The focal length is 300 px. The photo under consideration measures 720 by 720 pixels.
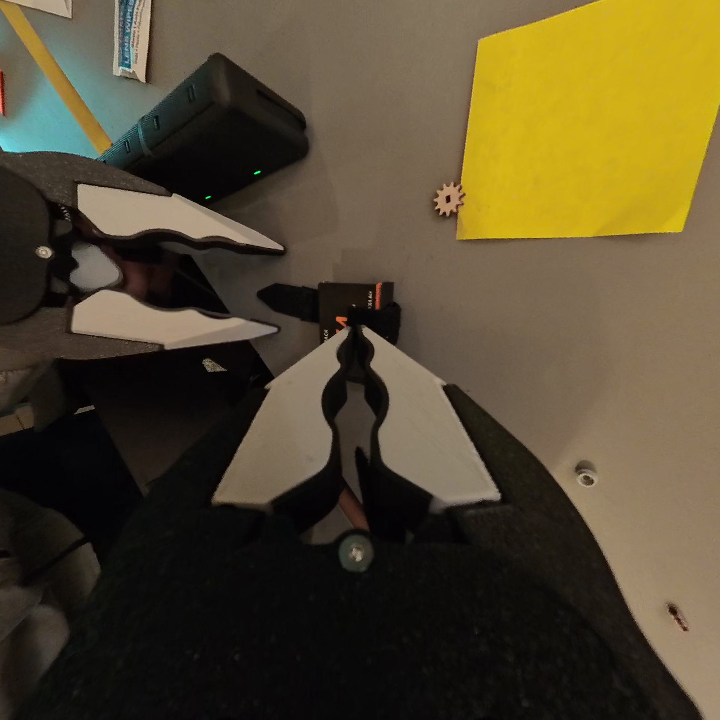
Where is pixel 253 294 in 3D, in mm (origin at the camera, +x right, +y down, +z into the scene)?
(-78, -49, 223)

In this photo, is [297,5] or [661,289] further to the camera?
[297,5]

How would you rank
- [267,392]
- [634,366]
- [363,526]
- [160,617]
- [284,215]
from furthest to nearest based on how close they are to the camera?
1. [363,526]
2. [284,215]
3. [634,366]
4. [267,392]
5. [160,617]

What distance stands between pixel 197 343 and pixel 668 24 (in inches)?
9.15

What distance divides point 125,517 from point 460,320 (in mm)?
498

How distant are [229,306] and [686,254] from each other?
25.7 centimetres

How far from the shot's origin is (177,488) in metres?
0.07

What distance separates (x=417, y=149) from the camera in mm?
146

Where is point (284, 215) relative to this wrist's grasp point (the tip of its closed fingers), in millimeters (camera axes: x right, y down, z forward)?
(-48, -78, 42)

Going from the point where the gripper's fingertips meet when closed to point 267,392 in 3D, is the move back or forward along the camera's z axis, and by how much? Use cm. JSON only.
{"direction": "back", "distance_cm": 5.8}

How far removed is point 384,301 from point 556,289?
0.07 metres

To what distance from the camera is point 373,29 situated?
5.69 inches

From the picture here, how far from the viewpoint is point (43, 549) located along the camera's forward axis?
1.093 feet

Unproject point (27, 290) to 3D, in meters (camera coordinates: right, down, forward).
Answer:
(-0.155, -0.033, 0.141)

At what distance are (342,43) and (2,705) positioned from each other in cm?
48.9

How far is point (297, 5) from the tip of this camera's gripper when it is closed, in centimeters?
17.7

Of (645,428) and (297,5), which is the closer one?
(645,428)

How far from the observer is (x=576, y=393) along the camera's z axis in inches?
5.24

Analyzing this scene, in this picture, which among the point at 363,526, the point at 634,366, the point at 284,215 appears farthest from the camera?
the point at 363,526

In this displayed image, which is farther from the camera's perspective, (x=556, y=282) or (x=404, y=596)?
(x=556, y=282)

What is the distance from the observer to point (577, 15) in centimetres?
10.9

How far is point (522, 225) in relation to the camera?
130mm

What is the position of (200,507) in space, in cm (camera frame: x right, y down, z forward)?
(-3.3, 3.1, 6.2)

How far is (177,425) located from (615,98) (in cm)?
34.6

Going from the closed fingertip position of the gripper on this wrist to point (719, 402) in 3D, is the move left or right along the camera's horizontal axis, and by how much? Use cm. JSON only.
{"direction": "right", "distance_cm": 13.3}

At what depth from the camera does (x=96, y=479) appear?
16.61 inches

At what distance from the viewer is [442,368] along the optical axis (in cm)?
16.2
